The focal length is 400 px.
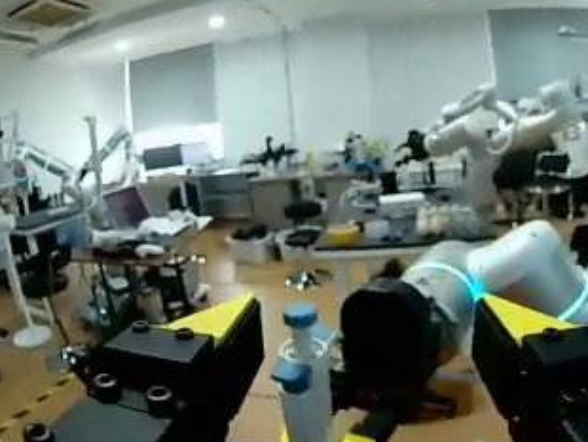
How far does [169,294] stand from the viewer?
2697 millimetres

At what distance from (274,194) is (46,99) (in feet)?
11.297

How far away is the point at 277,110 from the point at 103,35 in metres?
2.364

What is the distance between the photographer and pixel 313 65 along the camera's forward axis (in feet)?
15.321

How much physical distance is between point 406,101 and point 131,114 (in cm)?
390.7

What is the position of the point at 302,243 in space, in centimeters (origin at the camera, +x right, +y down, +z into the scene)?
(6.3, 17.4, 306.7)

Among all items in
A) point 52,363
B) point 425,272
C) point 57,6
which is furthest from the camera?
point 57,6

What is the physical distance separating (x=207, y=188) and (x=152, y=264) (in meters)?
3.873

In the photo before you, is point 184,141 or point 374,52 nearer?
point 374,52

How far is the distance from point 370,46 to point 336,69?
51.2 cm

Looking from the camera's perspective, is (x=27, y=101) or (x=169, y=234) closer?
(x=169, y=234)

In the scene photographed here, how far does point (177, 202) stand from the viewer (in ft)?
17.289

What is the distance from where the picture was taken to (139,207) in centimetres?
213.4

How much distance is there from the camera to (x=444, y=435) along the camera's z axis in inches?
54.96

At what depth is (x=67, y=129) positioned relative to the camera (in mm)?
4881

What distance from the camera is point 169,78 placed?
519.6 centimetres

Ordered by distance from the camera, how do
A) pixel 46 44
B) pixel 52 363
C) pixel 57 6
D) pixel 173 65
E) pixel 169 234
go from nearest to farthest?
pixel 169 234, pixel 52 363, pixel 57 6, pixel 46 44, pixel 173 65

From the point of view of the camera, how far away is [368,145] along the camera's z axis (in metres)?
3.841

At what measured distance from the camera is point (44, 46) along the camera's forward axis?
13.008ft

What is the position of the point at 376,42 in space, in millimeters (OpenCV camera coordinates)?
(970, -2158, 4475)

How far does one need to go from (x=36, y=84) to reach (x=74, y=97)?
2.347 feet

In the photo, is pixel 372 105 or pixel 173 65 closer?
pixel 372 105

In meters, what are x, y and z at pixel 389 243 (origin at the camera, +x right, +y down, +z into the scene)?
(0.350, 0.089, 1.461)
